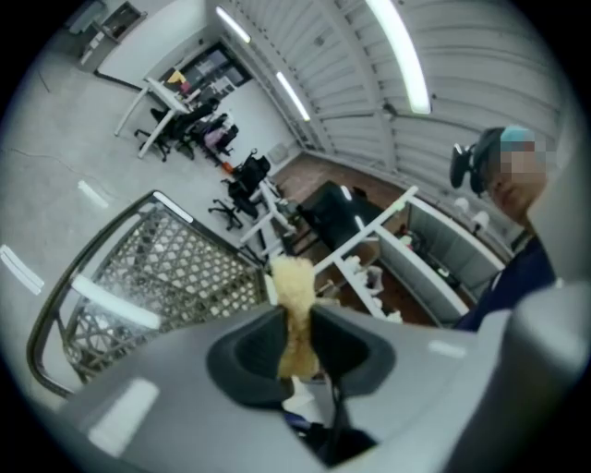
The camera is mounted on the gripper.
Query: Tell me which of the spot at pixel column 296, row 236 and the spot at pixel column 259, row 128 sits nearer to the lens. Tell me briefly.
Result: Closer: the spot at pixel column 296, row 236
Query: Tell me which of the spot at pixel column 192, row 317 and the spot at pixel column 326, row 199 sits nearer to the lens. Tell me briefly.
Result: Closer: the spot at pixel column 192, row 317
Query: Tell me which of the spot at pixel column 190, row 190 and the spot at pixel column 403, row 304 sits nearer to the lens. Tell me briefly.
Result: Closer: the spot at pixel column 403, row 304
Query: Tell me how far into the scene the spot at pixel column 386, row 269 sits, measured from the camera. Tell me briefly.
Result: 1.33 m from the camera.
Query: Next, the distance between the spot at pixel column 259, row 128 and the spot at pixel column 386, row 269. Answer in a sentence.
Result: The distance is about 4.88 m.
